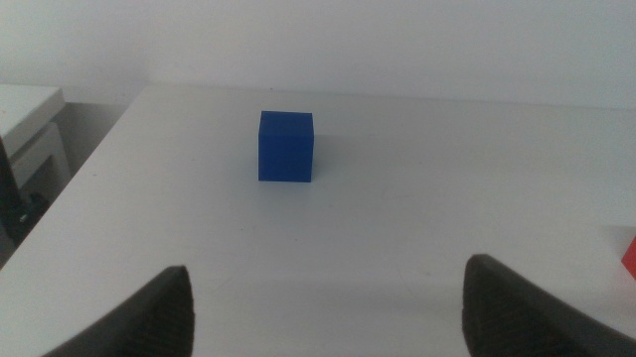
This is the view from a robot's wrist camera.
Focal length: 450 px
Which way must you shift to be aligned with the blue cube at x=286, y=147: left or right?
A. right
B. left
B
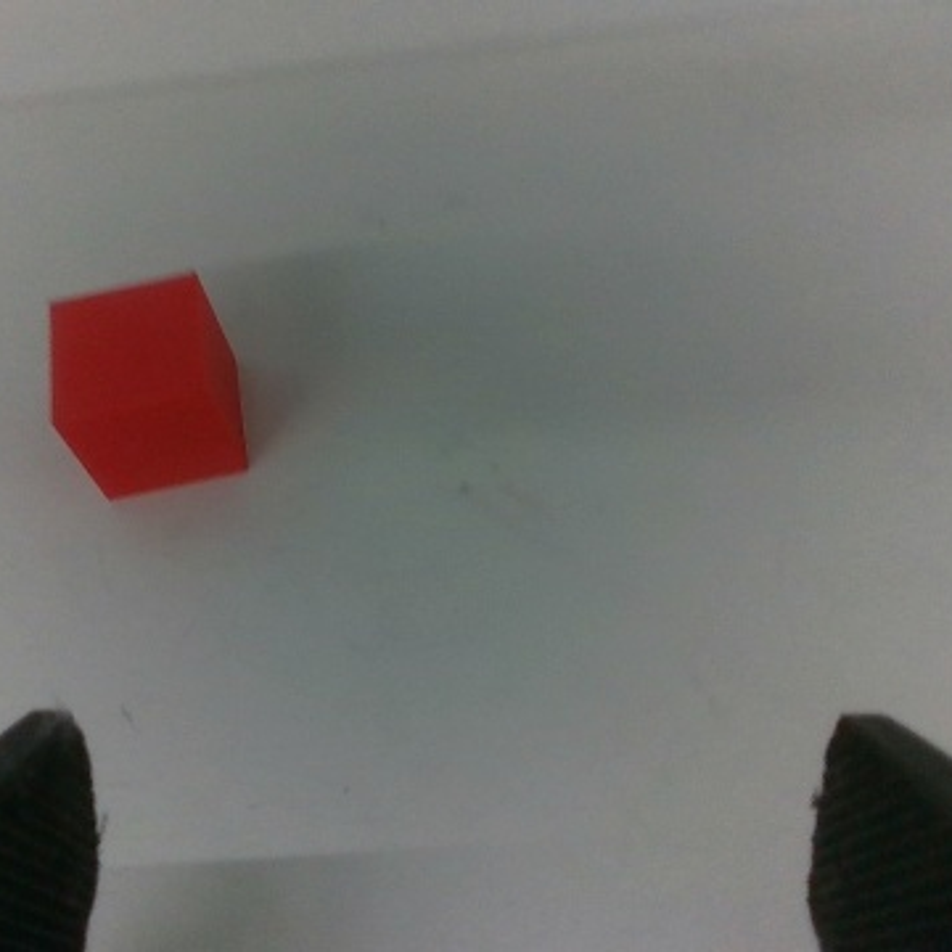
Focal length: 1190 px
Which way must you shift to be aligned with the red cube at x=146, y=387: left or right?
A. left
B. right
A
